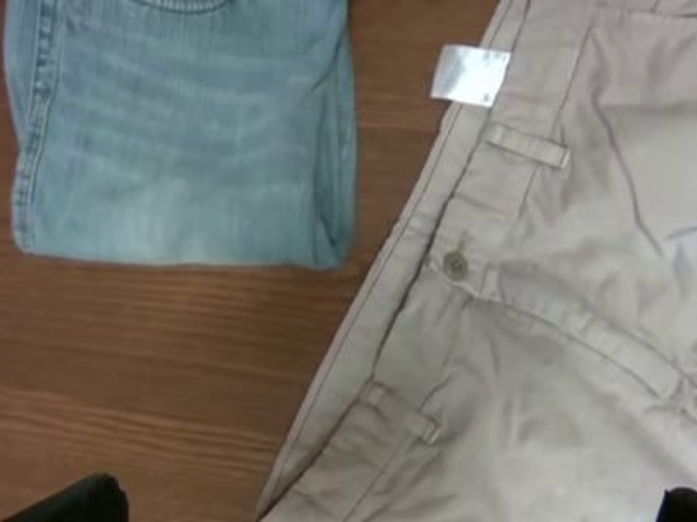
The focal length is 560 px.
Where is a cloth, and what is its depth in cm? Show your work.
Pixel: (181, 97)
Edge pixels: (18, 133), (354, 133)
Apparent size = 354 − 18 = 336 px
Physical size ≈ 21.6 cm
Depth = focal length × physical size ÷ apparent size = 560 × 21.6 ÷ 336 = 36.0 cm
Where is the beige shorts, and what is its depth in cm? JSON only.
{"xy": [642, 325], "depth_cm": 35.1}
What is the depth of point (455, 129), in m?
0.359
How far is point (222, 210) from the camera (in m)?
0.327
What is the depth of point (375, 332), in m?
0.367
